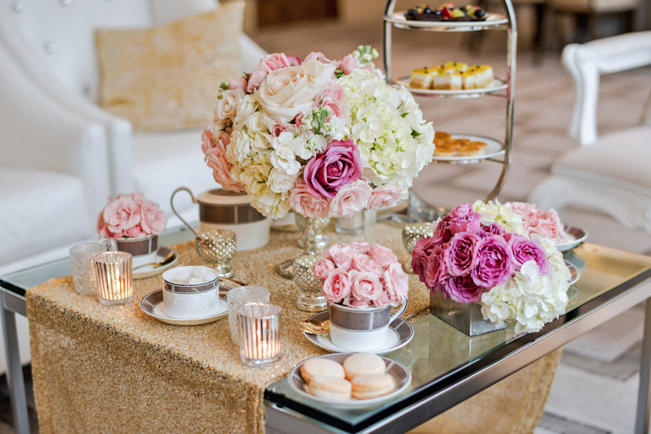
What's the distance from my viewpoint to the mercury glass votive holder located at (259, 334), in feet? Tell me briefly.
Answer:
The depth is 4.6 feet.
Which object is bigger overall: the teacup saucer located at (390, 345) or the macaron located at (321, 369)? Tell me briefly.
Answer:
The bigger one is the teacup saucer.
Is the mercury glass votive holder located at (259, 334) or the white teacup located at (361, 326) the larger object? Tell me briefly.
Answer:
bigger is the white teacup
